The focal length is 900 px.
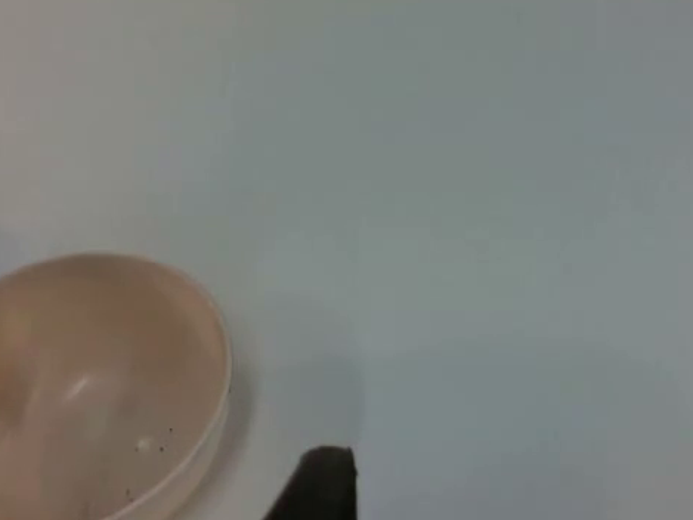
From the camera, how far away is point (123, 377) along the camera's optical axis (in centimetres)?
45.3

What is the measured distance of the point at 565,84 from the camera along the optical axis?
590 mm

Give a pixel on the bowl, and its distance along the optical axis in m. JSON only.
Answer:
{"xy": [71, 402], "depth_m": 0.448}

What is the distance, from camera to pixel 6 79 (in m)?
0.651

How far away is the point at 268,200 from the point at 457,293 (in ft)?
0.442

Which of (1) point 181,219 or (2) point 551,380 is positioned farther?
(1) point 181,219

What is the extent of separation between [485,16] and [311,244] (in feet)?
0.797

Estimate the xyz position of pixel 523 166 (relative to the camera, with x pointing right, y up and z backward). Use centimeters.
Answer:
(10.8, 5.7, -54.3)

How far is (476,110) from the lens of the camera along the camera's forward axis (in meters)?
0.581

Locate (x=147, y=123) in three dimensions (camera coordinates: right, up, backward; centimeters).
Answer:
(-13.1, 9.0, -60.4)

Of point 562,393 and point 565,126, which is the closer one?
point 562,393

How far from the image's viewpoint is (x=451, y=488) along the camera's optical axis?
409 mm

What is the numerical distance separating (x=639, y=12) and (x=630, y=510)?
0.384 meters

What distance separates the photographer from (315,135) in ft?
1.904

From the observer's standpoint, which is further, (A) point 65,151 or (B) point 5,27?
(B) point 5,27

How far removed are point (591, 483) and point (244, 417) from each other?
0.168 m

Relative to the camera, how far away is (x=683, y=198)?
0.512 m

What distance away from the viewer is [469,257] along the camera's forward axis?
1.637 feet
